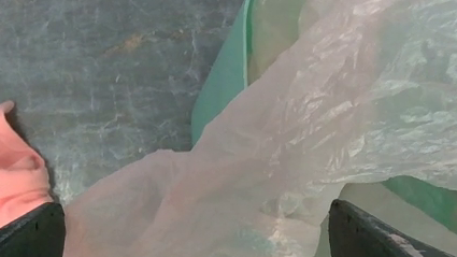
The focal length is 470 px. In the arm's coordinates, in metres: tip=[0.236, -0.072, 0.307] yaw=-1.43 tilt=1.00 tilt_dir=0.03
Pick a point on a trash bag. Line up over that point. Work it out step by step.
Trash bag: pixel (442, 104)
Where the gripper would land: (147, 207)
Error right in the image ≈ 0.074 m
Error up in the image ≈ 0.033 m
Image right, in the arm's axes = (cos(yaw), sin(yaw)) = (cos(-1.43), sin(-1.43)) = (0.140, -0.990)
Image up, in the arm's axes = (-sin(yaw), cos(yaw)) = (0.990, 0.140)
Move = error right × image right + error up × image up = 0.074 × (0.140, -0.990) + 0.033 × (0.990, 0.140) = (0.043, -0.069) m
New position = tip + move = (0.236, -0.072) + (0.043, -0.069) = (0.279, -0.141) m
Length of the move = √(0.043² + (-0.069)²) = 0.081 m
Lined up before the move (within 0.02 m)? 0.081 ≥ 0.02, so no
